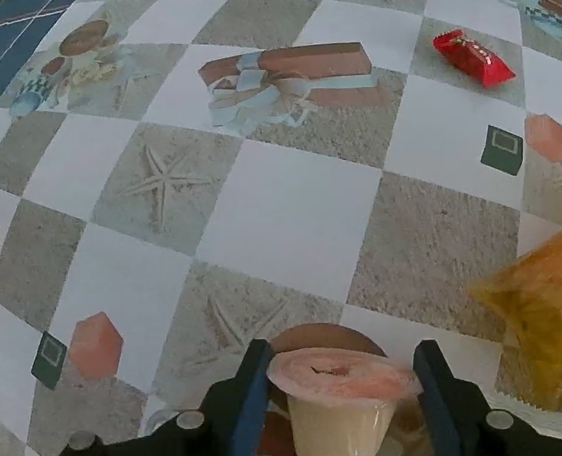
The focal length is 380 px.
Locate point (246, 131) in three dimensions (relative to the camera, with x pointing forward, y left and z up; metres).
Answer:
(0.178, 0.018, 0.047)

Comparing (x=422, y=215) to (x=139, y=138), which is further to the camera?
(x=139, y=138)

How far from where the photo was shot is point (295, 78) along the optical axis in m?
0.19

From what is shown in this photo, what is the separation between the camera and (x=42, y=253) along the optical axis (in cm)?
17.3

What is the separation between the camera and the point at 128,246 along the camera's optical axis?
165 mm

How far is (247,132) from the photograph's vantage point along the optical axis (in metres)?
0.18

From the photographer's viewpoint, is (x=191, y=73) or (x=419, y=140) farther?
(x=191, y=73)

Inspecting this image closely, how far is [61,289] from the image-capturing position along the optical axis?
16.3cm

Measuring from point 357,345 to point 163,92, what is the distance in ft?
0.56

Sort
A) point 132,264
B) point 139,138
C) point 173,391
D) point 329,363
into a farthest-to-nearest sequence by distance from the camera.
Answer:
point 139,138, point 132,264, point 173,391, point 329,363

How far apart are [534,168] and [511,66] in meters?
0.07

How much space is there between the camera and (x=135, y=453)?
2.74 inches

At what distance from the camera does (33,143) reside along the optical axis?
207 millimetres

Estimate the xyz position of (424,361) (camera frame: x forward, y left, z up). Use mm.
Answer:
(98, -41, -39)

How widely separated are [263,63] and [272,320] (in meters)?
0.14

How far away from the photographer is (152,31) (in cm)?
22.7

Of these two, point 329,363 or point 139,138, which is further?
point 139,138

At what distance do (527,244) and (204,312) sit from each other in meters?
0.14

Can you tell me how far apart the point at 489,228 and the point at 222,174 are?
12.1 centimetres

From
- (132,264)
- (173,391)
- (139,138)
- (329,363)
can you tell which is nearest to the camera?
(329,363)

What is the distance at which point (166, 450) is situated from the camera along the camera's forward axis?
67 millimetres

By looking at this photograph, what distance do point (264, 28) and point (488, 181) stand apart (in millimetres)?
158

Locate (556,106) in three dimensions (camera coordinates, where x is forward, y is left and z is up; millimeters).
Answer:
(160, -151, 73)
